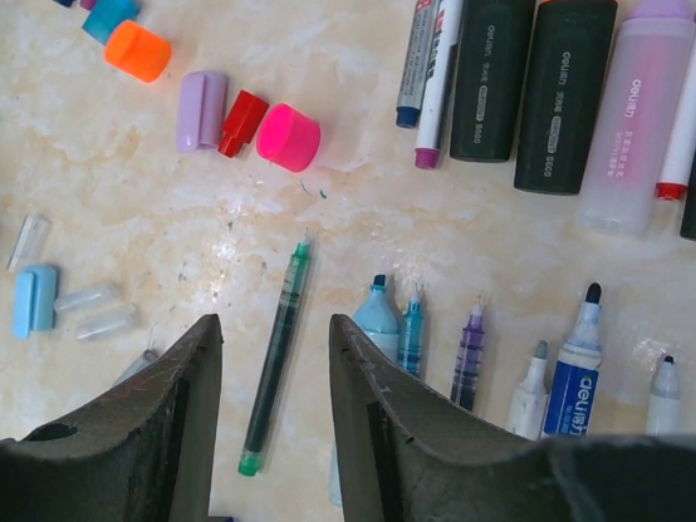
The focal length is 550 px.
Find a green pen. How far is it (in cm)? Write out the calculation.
Pixel: (251, 462)
Opposite edges: (247, 476), (307, 233)
Apparent span = √((307 − 247)² + (476 − 233)²) = 250 px
Physical span ≈ 12.1 cm
Distance = focal length × physical span ÷ apparent span = 550 × 12.1 ÷ 250 = 26.6 cm
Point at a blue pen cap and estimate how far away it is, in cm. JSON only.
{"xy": [114, 9], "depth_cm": 31.6}
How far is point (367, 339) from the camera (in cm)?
12.3
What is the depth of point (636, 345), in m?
0.201
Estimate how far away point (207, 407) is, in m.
0.114
